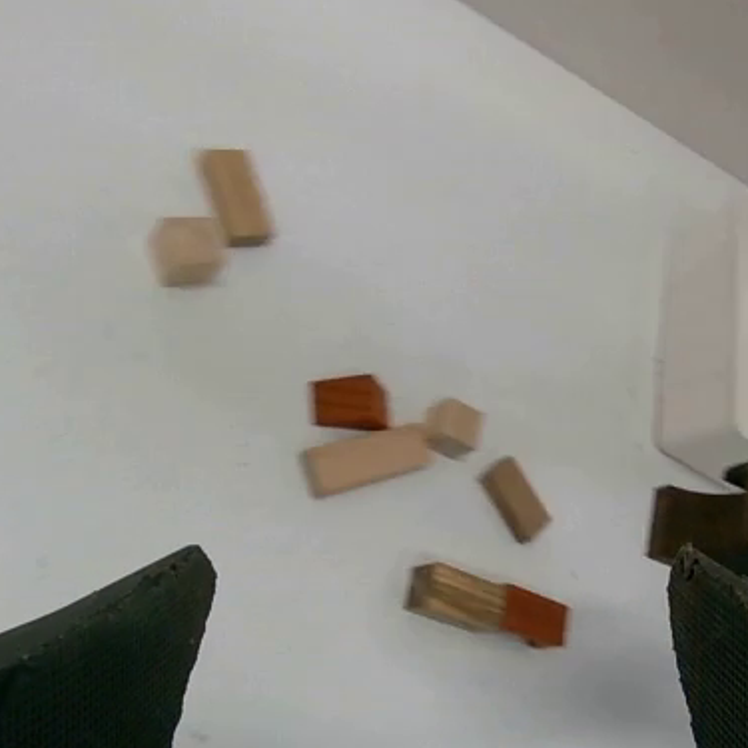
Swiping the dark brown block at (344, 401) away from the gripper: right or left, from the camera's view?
left

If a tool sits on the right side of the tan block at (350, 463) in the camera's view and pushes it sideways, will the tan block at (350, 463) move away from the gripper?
yes

